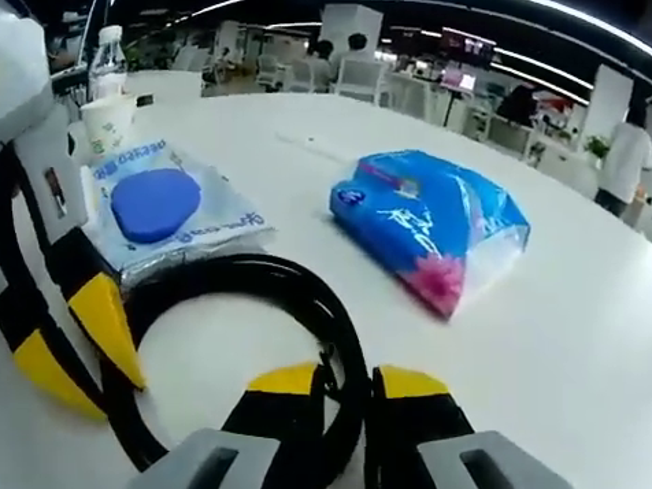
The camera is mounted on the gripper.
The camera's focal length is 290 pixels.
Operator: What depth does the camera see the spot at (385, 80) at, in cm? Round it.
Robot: 276 cm, roughly.
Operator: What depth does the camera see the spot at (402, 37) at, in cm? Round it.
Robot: 286 cm, roughly.
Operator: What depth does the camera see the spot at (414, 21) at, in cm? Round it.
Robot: 355 cm, roughly.
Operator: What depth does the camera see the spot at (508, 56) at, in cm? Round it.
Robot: 325 cm, roughly.
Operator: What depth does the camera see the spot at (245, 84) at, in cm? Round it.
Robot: 422 cm, roughly.
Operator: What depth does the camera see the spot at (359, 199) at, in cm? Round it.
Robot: 21 cm, roughly.
